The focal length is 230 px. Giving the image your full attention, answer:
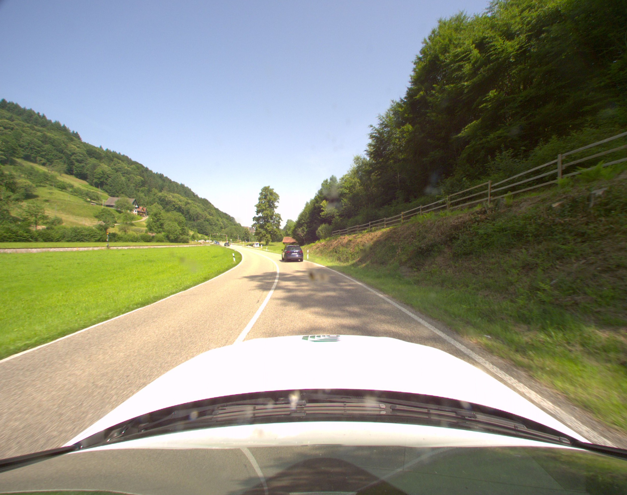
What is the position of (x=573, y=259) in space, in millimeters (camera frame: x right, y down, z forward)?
(5179, 268, 4756)

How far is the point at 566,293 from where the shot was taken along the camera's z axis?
4329 mm

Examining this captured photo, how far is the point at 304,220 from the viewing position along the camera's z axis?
56201 millimetres

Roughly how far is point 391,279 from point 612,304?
6.00m

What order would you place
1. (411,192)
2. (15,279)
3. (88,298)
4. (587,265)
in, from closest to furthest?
(587,265) → (88,298) → (15,279) → (411,192)

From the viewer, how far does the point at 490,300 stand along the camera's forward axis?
5.25 metres

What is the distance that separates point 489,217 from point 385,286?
4330 millimetres

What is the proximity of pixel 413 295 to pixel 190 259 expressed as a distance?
39081 mm

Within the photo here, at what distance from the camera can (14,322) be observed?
28.3 feet

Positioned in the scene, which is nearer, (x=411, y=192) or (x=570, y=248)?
(x=570, y=248)

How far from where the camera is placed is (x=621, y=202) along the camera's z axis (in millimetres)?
4667

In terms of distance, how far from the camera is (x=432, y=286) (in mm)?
7393

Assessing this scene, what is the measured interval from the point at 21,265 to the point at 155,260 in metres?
12.2

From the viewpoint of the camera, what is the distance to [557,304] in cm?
421

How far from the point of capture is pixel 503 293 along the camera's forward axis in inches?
221

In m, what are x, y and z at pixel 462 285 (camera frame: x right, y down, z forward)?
(4.28, 1.14, 6.95)

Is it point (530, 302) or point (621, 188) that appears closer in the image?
point (530, 302)

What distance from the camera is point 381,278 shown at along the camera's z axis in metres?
10.2

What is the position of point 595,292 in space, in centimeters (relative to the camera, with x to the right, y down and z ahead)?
(465, 77, 393)

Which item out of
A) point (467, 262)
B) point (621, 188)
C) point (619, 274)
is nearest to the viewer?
point (619, 274)

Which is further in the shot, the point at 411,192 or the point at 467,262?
the point at 411,192

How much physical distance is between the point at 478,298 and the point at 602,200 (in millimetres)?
3160

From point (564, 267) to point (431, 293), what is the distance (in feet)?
8.66
